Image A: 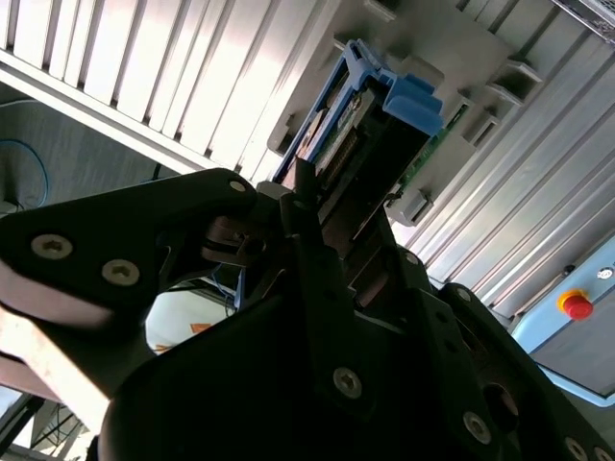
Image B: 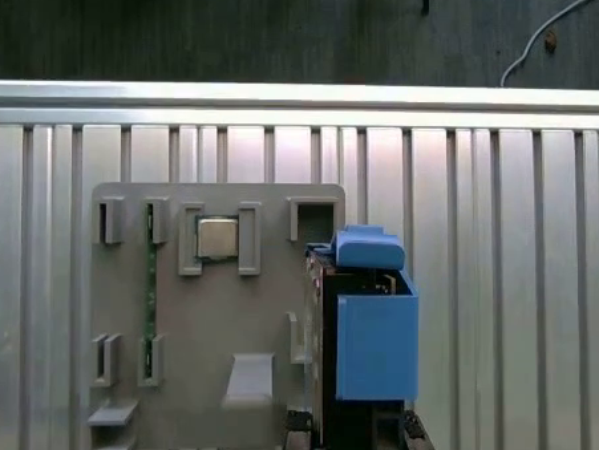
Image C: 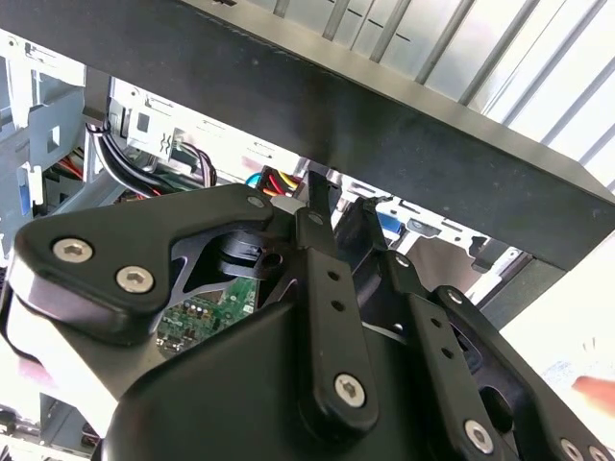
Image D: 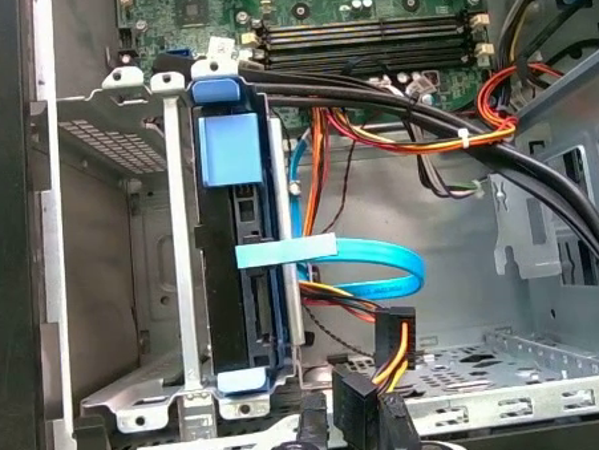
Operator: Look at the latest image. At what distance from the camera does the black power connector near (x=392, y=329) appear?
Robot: 7.7 inches
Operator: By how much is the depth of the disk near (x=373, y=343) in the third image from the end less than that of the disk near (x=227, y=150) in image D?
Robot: 2.9 inches
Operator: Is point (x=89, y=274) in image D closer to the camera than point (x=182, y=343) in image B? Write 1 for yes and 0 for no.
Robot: 1
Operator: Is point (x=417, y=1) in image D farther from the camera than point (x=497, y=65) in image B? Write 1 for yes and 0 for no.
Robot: 0
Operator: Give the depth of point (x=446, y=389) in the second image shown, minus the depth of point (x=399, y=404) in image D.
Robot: 11.6 inches
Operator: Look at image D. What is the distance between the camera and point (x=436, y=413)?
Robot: 6.9 inches
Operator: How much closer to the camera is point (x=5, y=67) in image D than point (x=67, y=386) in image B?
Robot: 10.0 inches
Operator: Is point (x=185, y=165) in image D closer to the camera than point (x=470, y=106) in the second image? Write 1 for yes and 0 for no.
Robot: 1
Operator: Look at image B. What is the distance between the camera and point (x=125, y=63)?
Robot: 49.5 inches
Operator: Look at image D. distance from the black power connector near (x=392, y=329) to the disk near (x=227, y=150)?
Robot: 3.6 inches
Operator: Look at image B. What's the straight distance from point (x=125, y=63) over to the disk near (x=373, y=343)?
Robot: 50.6 inches
